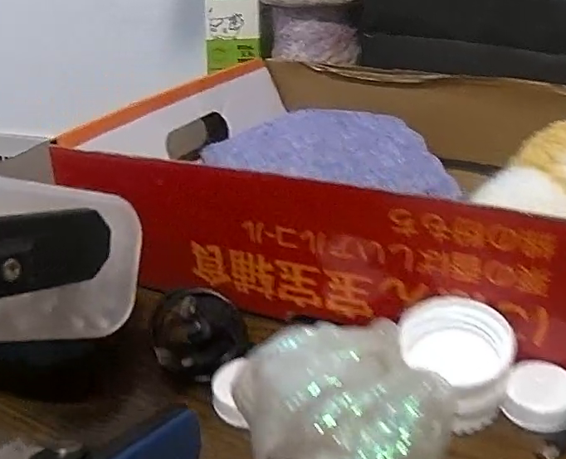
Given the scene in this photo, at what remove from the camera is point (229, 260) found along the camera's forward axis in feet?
0.883

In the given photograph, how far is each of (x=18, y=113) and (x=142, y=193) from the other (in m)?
1.077

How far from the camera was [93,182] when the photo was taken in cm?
28.9

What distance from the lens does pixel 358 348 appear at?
0.168 metres

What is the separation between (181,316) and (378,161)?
18.1cm

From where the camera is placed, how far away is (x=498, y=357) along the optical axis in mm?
199

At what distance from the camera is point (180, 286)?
291 millimetres

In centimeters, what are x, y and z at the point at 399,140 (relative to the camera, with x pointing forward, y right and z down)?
(40.3, 7.6, -6.0)

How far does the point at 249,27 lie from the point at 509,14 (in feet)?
1.081

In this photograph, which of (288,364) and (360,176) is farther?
(360,176)

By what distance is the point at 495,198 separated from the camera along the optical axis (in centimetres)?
25.1

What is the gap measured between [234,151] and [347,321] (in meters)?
0.165

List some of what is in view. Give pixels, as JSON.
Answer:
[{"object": "crumpled clear iridescent plastic wrap", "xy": [347, 432]}]

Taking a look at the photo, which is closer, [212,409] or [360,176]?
[212,409]

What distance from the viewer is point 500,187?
0.839ft

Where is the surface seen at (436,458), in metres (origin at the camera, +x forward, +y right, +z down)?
(0.159, 0.041, 0.064)

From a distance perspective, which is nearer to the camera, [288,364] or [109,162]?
[288,364]

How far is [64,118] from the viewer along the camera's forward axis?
1.136 m
